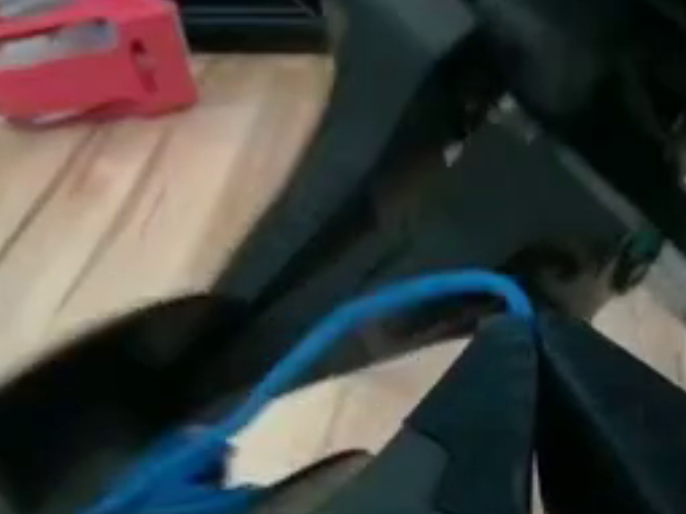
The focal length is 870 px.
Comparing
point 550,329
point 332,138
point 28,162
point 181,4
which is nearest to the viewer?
point 550,329

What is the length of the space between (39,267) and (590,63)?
31.3 centimetres

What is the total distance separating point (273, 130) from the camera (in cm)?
46.2

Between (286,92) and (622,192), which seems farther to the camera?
(286,92)

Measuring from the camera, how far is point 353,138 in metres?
0.154

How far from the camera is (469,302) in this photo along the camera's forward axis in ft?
0.501

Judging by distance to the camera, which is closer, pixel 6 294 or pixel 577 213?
pixel 577 213

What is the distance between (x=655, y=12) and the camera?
5.46 inches

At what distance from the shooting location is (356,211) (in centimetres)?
15.4

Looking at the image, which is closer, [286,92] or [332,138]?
[332,138]

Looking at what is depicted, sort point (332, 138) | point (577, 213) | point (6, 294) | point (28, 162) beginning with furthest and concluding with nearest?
point (28, 162)
point (6, 294)
point (332, 138)
point (577, 213)

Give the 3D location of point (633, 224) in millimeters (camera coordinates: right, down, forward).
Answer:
(46, -5, 135)

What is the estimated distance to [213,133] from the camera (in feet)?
1.537

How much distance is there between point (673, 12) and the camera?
13.6cm

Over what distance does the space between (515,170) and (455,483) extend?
82 millimetres

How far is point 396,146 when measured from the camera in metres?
0.153

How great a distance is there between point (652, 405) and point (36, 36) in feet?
1.457

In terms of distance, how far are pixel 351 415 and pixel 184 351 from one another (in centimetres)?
17.5

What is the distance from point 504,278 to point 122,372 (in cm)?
6.5

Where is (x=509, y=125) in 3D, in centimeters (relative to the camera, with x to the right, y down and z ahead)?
(2.7, -2.2, 13.9)

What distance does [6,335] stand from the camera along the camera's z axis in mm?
371

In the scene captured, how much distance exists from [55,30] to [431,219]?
1.214 feet

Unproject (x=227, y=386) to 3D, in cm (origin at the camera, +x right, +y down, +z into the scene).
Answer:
(-1.9, 2.2, 15.2)
